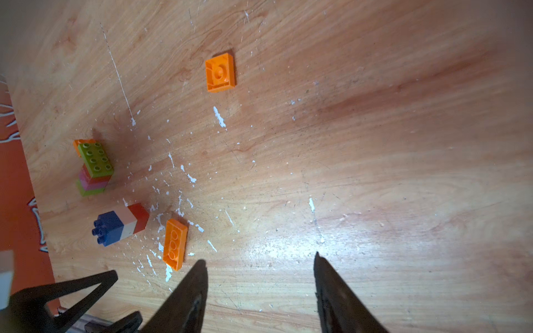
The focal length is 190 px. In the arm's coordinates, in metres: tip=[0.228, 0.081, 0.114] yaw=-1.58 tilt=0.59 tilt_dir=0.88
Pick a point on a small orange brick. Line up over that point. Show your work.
Small orange brick: at (220, 72)
Spot straight below the gripper: (309, 206)
Error right in the image: about -0.099 m
Error up in the image: about 0.129 m
Image right, in the arm's axes = (cos(yaw), sin(yaw)) = (cos(-1.58), sin(-1.58)) = (-0.009, -1.000)
Image up, in the arm's axes = (-sin(yaw), cos(yaw)) = (1.000, -0.009)
Move = error right * image right + error up * image up = -0.099 * (-0.009, -1.000) + 0.129 * (1.000, -0.009) = (0.130, 0.098) m
Goal = tip + move = (0.228, 0.081) + (0.130, 0.098) = (0.358, 0.179) m
Distance to move = sqrt(0.130^2 + 0.098^2) = 0.163 m
Already lined up (within 0.02 m)? 0.163 >= 0.02, so no
